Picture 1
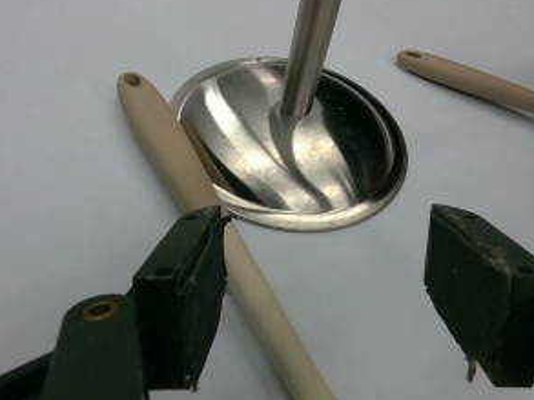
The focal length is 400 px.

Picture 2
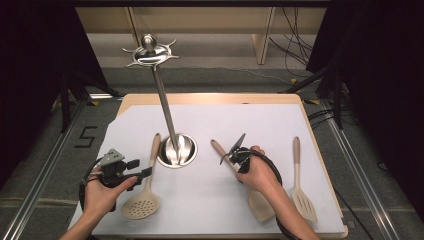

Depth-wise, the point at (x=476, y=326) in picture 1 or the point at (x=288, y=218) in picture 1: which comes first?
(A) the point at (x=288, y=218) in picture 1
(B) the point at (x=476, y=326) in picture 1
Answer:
(B) the point at (x=476, y=326) in picture 1
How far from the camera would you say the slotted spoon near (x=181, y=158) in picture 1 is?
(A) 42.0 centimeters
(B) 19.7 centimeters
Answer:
(B) 19.7 centimeters
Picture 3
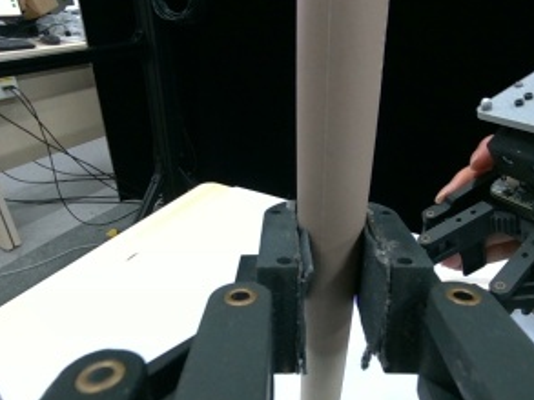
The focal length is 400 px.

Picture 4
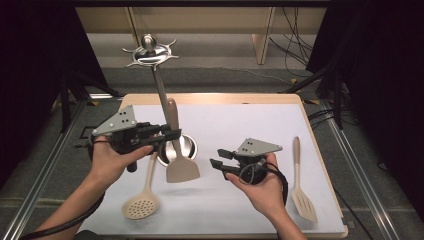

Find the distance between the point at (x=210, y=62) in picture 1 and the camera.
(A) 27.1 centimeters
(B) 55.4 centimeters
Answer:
(A) 27.1 centimeters
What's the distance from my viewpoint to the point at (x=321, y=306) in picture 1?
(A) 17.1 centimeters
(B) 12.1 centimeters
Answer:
(A) 17.1 centimeters
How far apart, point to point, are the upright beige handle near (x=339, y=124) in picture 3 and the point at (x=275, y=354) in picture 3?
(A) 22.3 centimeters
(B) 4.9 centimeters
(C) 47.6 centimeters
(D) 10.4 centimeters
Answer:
(B) 4.9 centimeters
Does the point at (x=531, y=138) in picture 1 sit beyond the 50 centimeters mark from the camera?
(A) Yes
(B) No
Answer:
(B) No
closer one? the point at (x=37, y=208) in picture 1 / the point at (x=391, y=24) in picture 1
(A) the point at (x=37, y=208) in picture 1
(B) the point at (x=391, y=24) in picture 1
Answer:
(A) the point at (x=37, y=208) in picture 1
